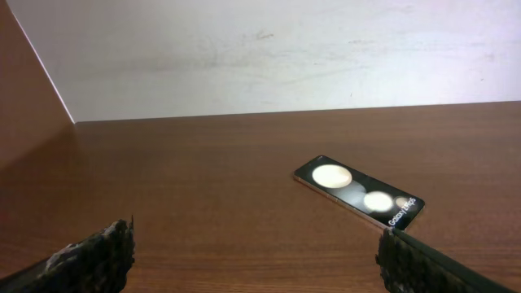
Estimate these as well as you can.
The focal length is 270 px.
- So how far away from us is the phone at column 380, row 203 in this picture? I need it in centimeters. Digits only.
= 34.0
